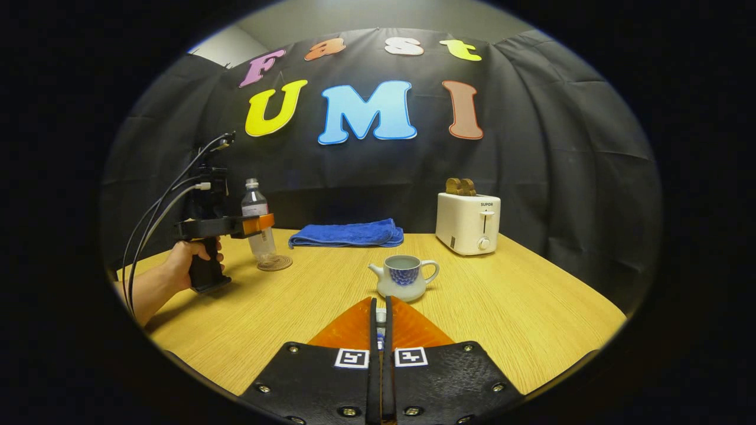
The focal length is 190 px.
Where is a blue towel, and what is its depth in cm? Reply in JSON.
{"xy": [376, 234], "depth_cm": 57.6}
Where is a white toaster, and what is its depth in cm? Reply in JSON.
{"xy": [468, 213], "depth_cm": 41.4}
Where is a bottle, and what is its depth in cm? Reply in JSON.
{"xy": [253, 202], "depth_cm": 32.6}
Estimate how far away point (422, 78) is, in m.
0.543
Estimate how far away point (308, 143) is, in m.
0.619
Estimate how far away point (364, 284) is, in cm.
33.4
